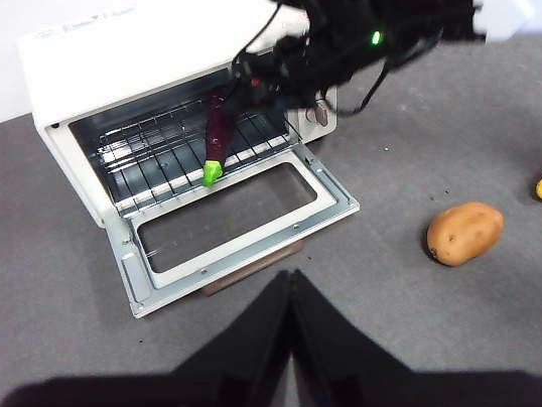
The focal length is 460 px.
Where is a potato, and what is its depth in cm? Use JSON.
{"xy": [464, 232], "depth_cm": 51.8}
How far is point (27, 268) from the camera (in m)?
0.601
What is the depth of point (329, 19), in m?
0.402
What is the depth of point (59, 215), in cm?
65.9
